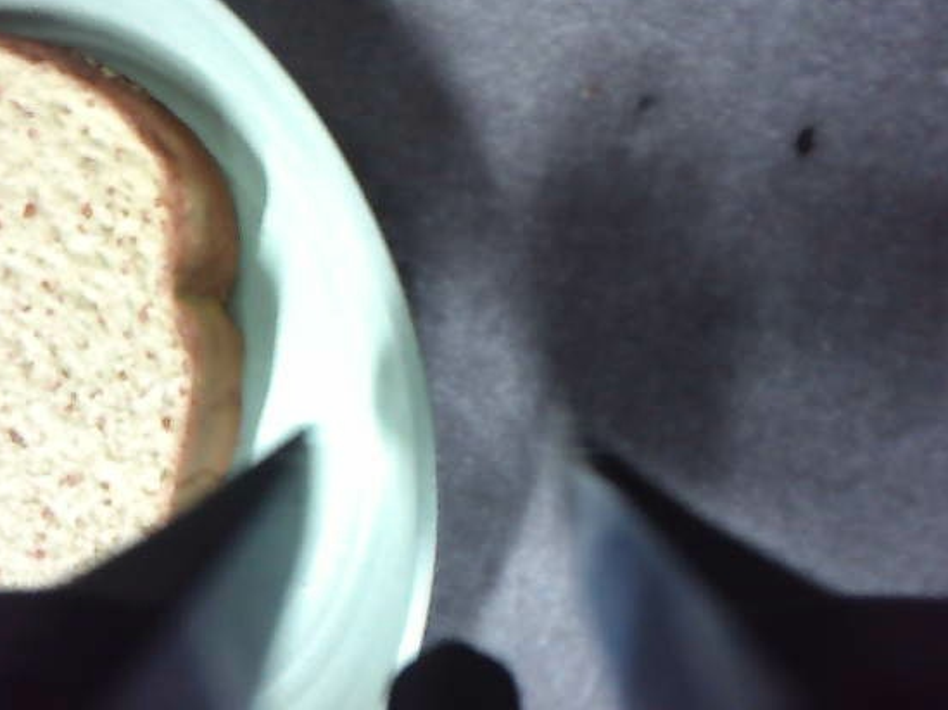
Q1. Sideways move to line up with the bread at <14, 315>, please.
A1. 3.2 inches left

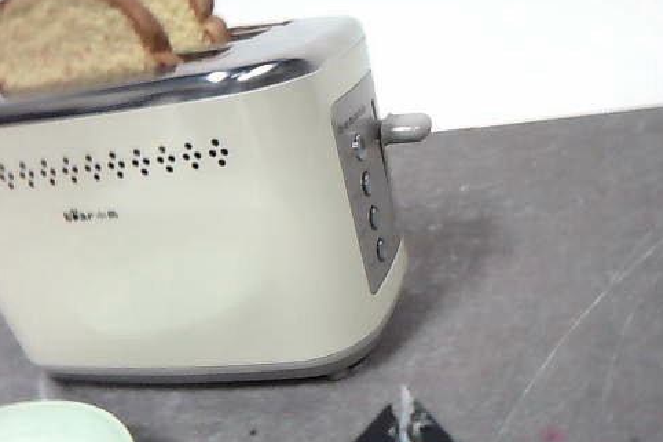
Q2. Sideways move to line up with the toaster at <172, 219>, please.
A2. 4.5 inches left

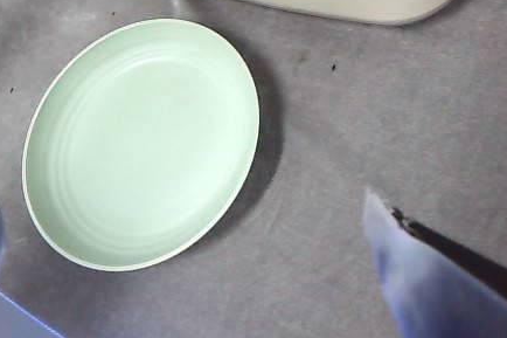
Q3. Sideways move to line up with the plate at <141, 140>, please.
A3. 1.4 inches left

